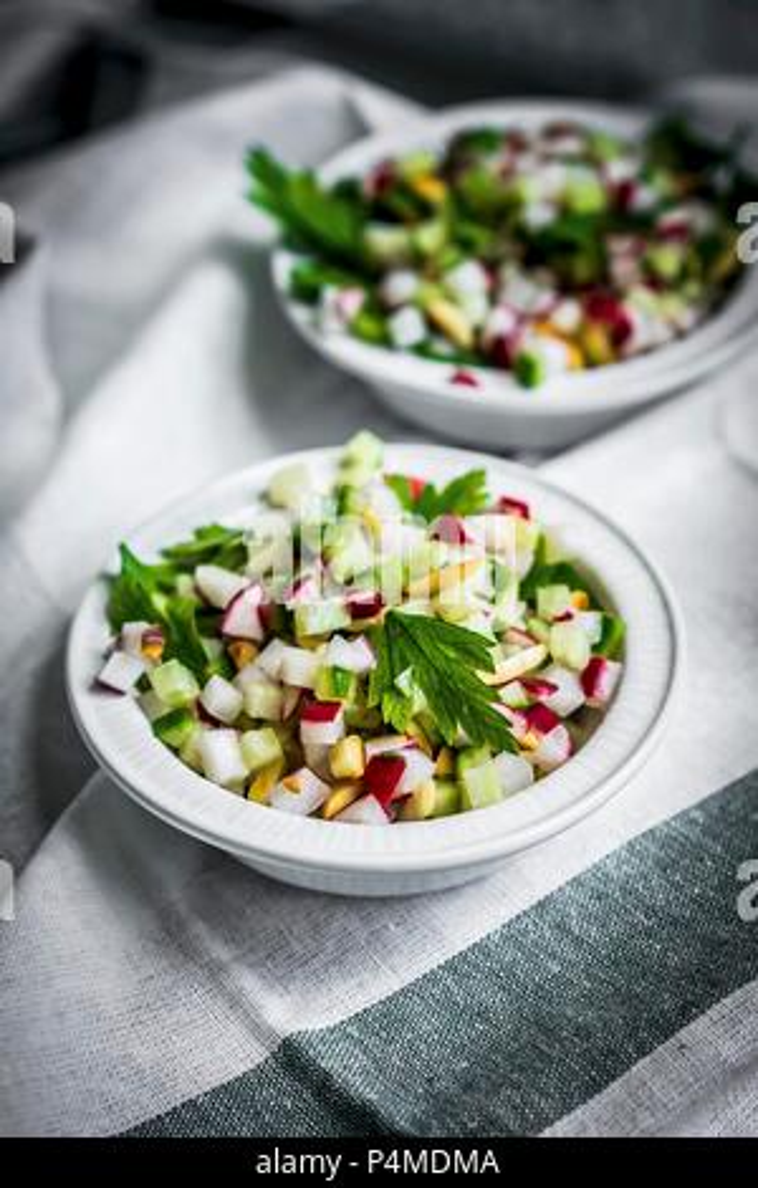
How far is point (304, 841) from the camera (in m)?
0.482
